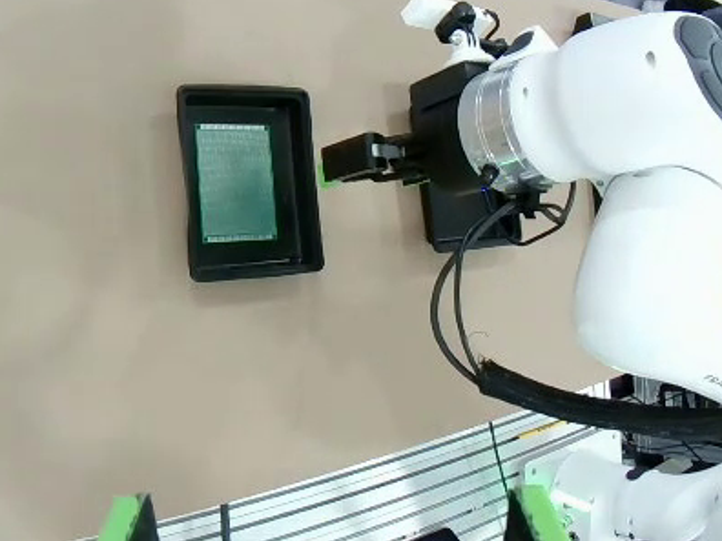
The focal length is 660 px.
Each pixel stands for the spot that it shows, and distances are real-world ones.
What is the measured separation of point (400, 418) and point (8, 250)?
17.84 inches

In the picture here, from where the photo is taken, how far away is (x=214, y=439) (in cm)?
62.0

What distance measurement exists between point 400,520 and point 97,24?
0.740 m

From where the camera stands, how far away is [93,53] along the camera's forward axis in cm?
57.9

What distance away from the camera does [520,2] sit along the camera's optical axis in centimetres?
87.7

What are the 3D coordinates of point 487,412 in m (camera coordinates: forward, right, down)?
(0.800, 0.160, 0.177)

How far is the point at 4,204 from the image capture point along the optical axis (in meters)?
0.531

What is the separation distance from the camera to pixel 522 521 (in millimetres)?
129

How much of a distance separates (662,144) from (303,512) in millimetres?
658

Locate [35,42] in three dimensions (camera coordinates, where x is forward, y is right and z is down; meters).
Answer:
(0.549, -0.307, -0.222)

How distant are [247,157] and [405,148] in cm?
22.2

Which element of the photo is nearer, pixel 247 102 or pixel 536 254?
pixel 247 102

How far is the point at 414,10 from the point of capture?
468 mm

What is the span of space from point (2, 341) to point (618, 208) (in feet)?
1.662

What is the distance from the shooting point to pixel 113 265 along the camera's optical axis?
582 mm

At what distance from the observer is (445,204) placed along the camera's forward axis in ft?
2.554

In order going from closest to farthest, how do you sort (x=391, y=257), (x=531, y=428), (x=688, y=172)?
(x=688, y=172) < (x=391, y=257) < (x=531, y=428)

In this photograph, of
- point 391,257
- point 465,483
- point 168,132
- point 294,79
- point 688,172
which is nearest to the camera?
point 688,172

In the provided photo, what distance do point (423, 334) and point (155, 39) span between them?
0.438 metres

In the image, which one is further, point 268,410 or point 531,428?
point 531,428

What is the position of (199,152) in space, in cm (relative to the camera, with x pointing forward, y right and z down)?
(63.1, -15.9, -11.8)

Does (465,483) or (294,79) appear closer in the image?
(294,79)

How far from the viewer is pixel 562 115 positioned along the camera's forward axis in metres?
0.364
